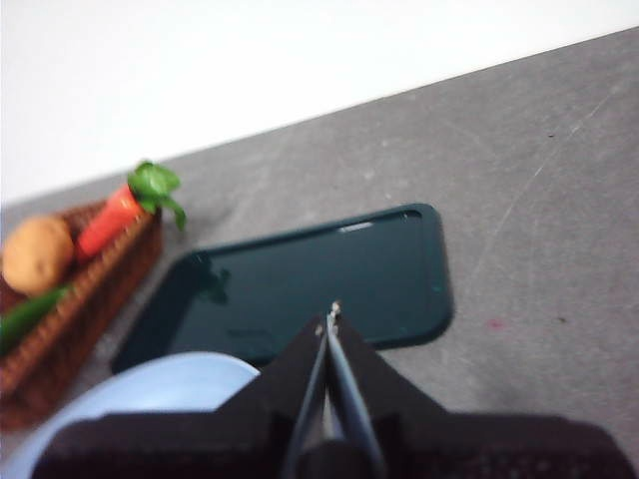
Operator: Ignoring left-right and up-down, how far ahead of the fingers along the approach axis is the blue plate at [190, 381]?
Robot: 14.0 cm.
Operator: Tell me the sideways offset of the brown wicker basket at [43, 364] relative to the end effector.
Robot: Left: 20.3 cm.
Operator: What is the Euclidean distance from the gripper fingertips to the dark green tray at [238, 299]?
Robot: 26.9 cm.
